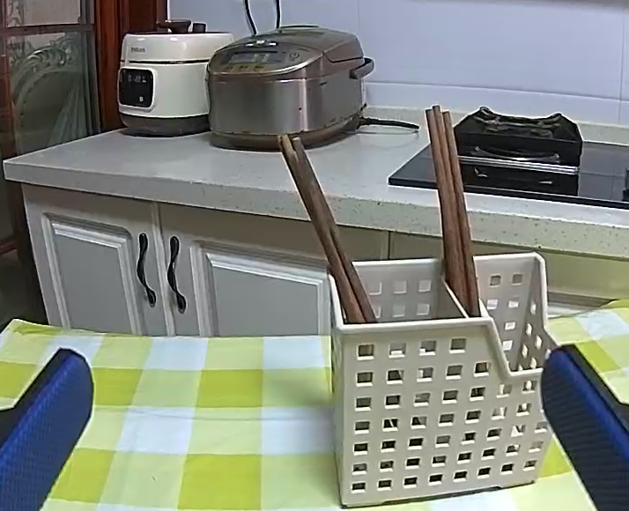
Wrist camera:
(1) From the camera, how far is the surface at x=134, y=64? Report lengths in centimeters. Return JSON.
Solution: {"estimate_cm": 107.5}
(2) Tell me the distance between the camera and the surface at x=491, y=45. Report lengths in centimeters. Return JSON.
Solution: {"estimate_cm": 108.2}
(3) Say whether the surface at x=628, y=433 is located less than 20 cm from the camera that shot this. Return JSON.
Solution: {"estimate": true}
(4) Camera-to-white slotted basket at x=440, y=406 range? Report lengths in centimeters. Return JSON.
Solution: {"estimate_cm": 30.5}
